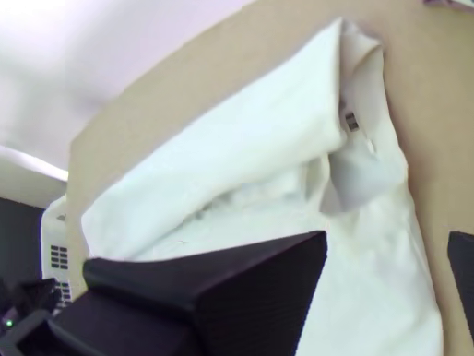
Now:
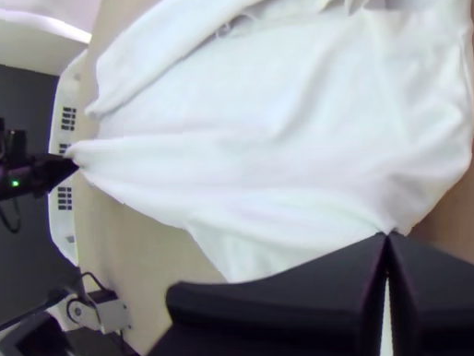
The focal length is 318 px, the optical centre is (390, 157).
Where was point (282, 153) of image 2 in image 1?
hidden
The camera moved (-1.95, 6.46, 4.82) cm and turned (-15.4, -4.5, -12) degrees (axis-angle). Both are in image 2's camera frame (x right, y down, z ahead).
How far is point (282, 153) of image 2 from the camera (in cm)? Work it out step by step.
In image 1: hidden, so can't triangulate
Depth ≈ 23.0 cm
